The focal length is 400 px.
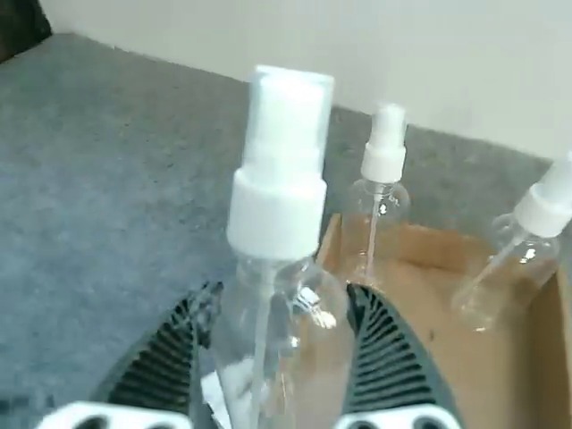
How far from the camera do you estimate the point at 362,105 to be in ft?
1.410

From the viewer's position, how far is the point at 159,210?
36.4 centimetres

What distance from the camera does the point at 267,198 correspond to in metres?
0.090

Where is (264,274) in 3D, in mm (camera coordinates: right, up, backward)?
(-8, -15, -100)

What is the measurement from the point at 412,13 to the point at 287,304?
1.086ft

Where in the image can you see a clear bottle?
[268, 345]

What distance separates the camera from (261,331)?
0.106 m

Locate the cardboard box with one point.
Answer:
(420, 258)

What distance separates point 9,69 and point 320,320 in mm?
630

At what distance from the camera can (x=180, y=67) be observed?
516 millimetres

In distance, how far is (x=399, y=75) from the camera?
390mm

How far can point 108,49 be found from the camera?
558 millimetres

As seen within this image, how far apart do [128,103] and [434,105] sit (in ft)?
1.117

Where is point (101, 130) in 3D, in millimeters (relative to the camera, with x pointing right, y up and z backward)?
(-213, 92, -442)

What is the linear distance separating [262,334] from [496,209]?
29.5 cm

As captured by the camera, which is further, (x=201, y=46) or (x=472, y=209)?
(x=201, y=46)

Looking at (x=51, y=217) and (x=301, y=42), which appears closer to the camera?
(x=51, y=217)

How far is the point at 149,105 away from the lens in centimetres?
46.6

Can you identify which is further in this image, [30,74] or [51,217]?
[30,74]
